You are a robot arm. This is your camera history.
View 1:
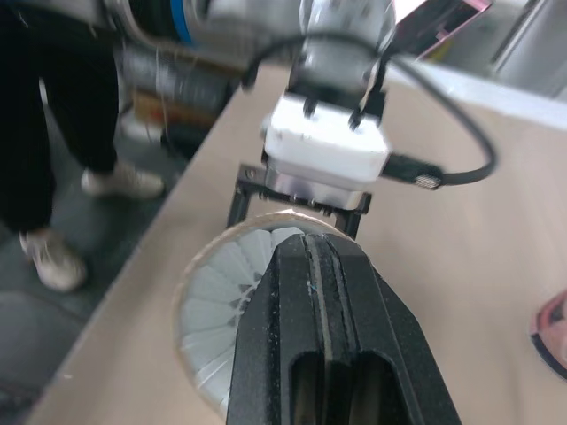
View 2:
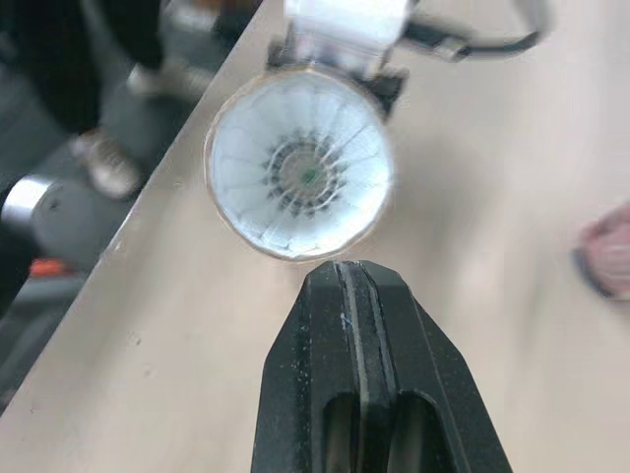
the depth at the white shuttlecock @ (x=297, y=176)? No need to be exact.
Roughly 19cm

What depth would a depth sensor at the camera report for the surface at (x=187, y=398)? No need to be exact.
Roughly 21cm

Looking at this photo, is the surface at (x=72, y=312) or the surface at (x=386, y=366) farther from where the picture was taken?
The surface at (x=72, y=312)

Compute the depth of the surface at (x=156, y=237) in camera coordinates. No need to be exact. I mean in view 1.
Roughly 26cm

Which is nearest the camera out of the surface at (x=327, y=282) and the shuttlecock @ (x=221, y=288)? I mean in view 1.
The surface at (x=327, y=282)

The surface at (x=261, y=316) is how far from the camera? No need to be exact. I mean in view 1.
Roughly 6cm

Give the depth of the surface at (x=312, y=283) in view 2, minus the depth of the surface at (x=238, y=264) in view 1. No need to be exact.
-3cm

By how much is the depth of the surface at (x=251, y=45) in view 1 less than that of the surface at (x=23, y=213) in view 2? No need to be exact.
12cm

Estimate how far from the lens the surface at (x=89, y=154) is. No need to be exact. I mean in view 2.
Roughly 96cm

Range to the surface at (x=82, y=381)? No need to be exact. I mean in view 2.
Roughly 21cm

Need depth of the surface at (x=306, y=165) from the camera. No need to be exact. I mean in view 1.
Roughly 14cm

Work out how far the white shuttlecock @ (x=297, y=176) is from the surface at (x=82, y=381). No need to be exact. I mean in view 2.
Roughly 16cm

